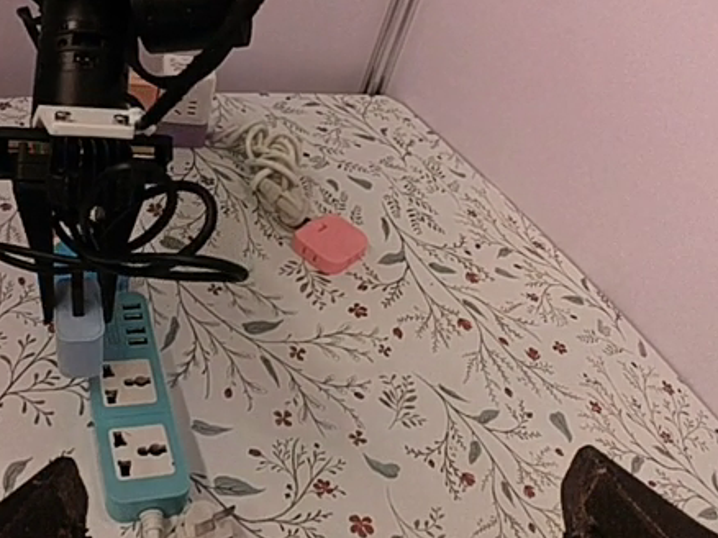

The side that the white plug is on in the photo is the left.
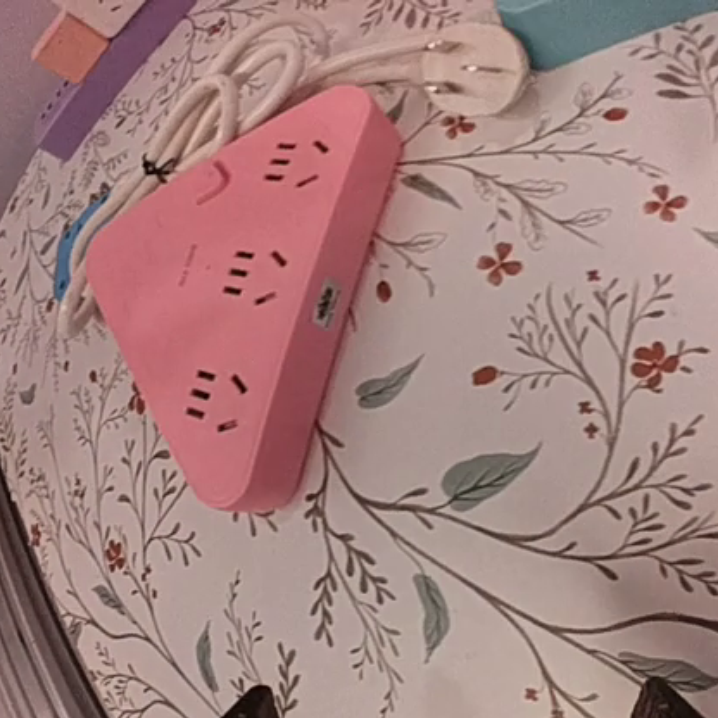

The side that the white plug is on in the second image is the right.
